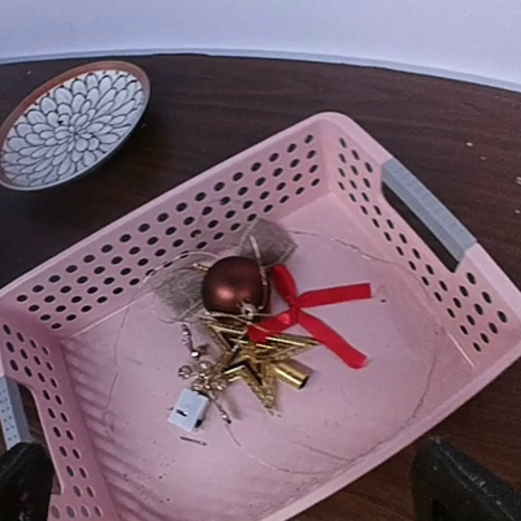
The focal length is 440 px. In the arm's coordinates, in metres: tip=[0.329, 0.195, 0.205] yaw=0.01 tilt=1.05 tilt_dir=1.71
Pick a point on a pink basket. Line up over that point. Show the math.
Pink basket: pixel (76, 333)
Going straight down, the gripper lands at: (301, 495)
Error right in the picture ≈ -0.172 m
Error up in the picture ≈ 0.129 m
Picture right, in the arm's axes = (cos(yaw), sin(yaw)) = (cos(0.01), sin(0.01)) = (1.000, 0.010)
Picture up, in the arm's axes = (-sin(yaw), cos(yaw)) = (-0.010, 1.000)
Move = error right × picture right + error up × picture up = -0.172 × (1.000, 0.010) + 0.129 × (-0.010, 1.000) = (-0.173, 0.127) m
New position = tip + move = (0.329, 0.195) + (-0.173, 0.127) = (0.156, 0.322) m
Distance to move = √((-0.173)² + 0.127²) = 0.215 m
Lined up to begin with (within 0.02 m)? 0.215 ≥ 0.02, so no
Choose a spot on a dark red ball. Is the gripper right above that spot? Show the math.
Dark red ball: pixel (234, 283)
Going straight down, the gripper lands at: (301, 495)
Error right in the picture ≈ -0.031 m
Error up in the picture ≈ 0.140 m
Picture right, in the arm's axes = (cos(yaw), sin(yaw)) = (cos(0.01), sin(0.01)) = (1.000, 0.010)
Picture up, in the arm's axes = (-sin(yaw), cos(yaw)) = (-0.010, 1.000)
Move = error right × picture right + error up × picture up = -0.031 × (1.000, 0.010) + 0.140 × (-0.010, 1.000) = (-0.032, 0.140) m
New position = tip + move = (0.329, 0.195) + (-0.032, 0.140) = (0.297, 0.335) m
Distance to move = √((-0.032)² + 0.140²) = 0.144 m
Lined up (within 0.02 m)? 0.144 ≥ 0.02, so no
